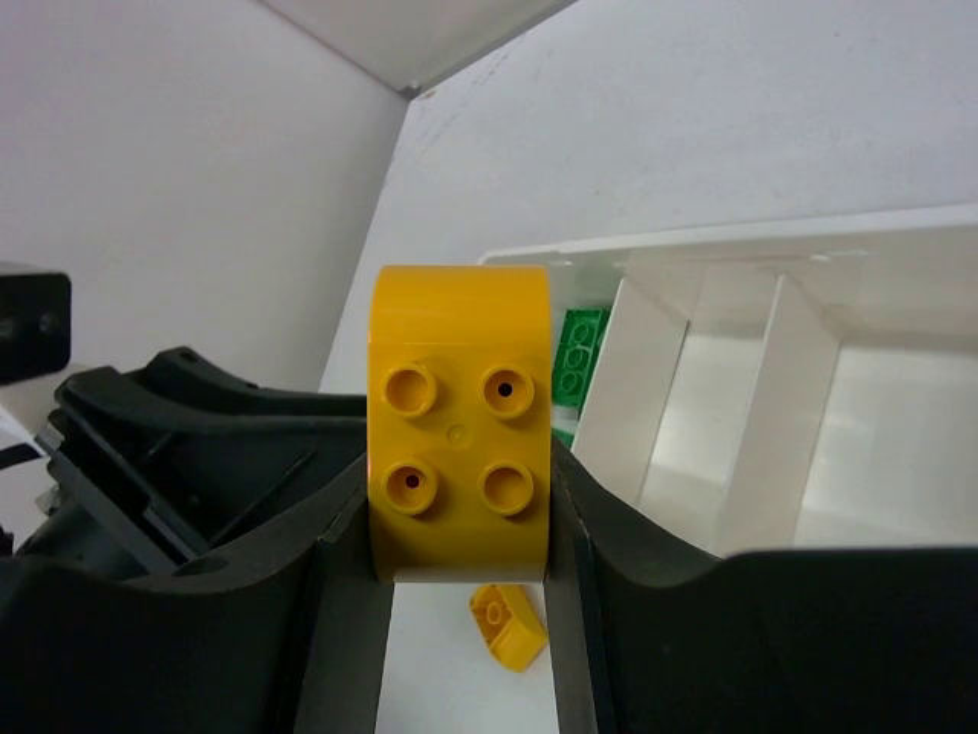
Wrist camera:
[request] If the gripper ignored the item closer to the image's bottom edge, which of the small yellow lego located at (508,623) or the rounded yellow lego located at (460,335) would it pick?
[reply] the rounded yellow lego
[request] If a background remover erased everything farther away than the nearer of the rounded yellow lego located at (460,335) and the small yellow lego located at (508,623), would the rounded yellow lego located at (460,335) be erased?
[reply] no
